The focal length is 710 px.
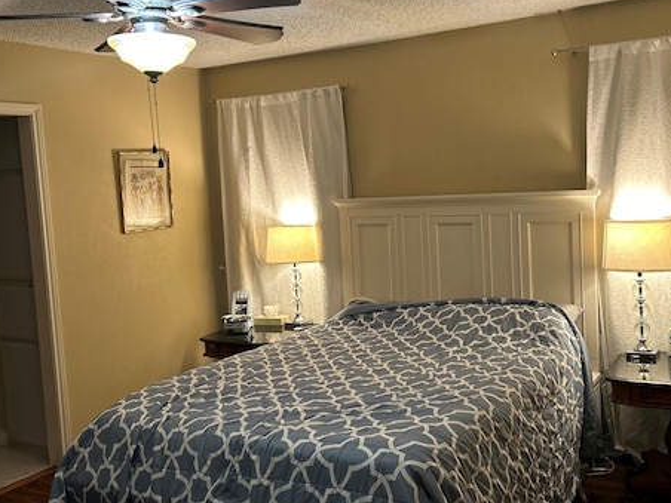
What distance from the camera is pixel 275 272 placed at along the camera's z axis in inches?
191

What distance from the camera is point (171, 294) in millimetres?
4845

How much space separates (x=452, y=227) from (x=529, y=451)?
1632 mm

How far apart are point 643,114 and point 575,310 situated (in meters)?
1.05

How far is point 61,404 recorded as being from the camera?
4.21 meters

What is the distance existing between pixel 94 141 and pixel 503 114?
2.45m

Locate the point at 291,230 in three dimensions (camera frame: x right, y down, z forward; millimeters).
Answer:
(-274, -134, 4488)

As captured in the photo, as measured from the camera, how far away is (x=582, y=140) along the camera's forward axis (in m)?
3.70

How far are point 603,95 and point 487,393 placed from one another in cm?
181

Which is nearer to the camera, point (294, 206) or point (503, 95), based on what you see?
point (503, 95)

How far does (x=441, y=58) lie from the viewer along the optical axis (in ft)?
13.4

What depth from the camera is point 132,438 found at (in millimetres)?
2618

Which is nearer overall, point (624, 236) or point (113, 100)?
point (624, 236)

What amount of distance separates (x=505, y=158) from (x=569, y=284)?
79cm

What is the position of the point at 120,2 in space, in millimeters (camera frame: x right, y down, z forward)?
(-708, -826, 2344)

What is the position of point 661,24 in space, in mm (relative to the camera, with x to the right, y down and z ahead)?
(1625, -1133, 3400)

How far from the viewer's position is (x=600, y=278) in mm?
3637

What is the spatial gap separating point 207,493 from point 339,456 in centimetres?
49

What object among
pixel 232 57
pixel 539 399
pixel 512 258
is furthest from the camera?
pixel 232 57

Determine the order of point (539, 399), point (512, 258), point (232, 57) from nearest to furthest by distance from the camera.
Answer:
point (539, 399)
point (512, 258)
point (232, 57)

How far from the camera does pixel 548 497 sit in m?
2.83

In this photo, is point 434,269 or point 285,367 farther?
point 434,269

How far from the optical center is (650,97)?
342 centimetres
